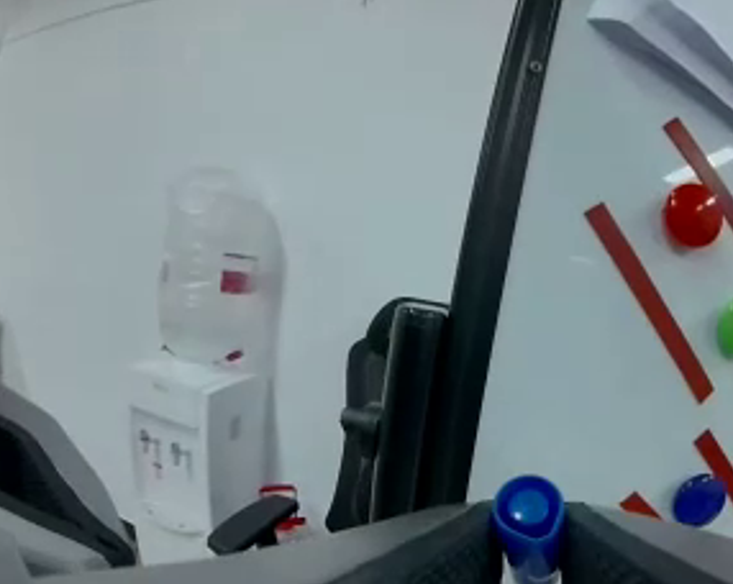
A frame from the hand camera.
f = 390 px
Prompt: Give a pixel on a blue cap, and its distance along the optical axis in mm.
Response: 529,513, 90 millimetres

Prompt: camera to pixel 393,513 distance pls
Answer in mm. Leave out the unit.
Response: 154

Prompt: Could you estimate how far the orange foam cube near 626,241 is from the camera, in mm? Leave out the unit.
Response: can't see any orange foam cube

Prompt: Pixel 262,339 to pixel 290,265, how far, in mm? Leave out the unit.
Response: 234

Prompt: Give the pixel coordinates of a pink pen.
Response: not found

